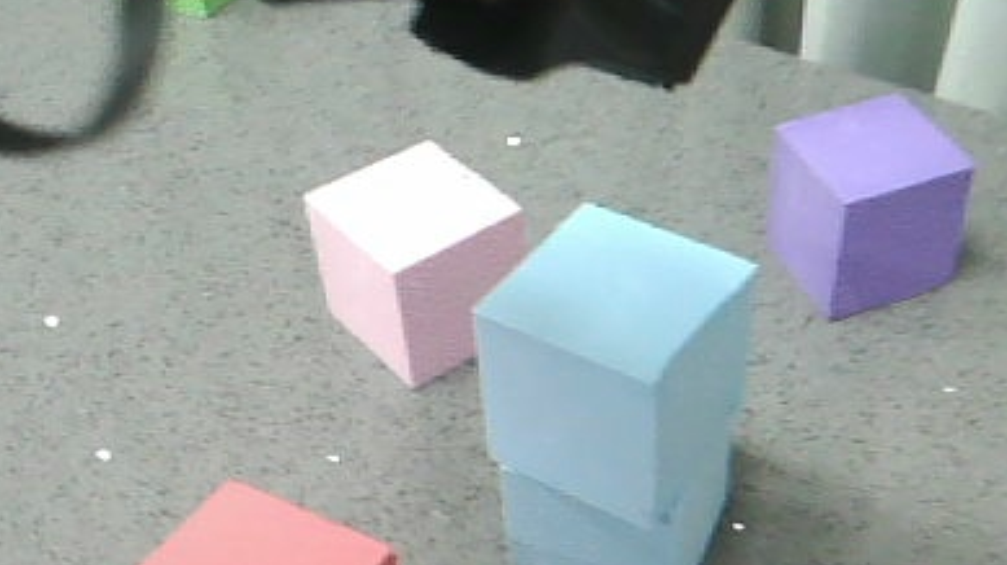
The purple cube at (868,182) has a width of 8.7cm.
